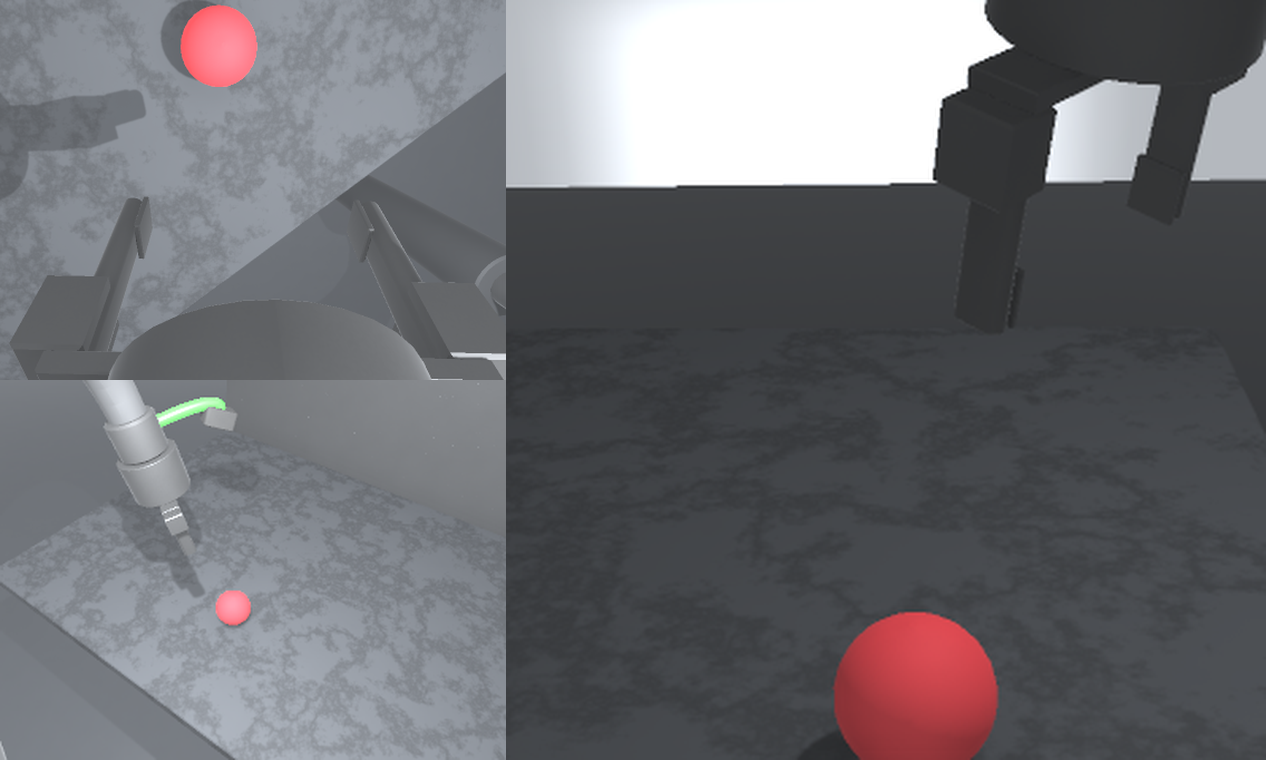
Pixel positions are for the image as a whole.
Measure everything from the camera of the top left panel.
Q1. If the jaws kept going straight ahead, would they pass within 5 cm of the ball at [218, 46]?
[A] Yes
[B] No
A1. A

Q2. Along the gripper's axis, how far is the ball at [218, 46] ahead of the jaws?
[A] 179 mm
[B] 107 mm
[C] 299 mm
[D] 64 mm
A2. A

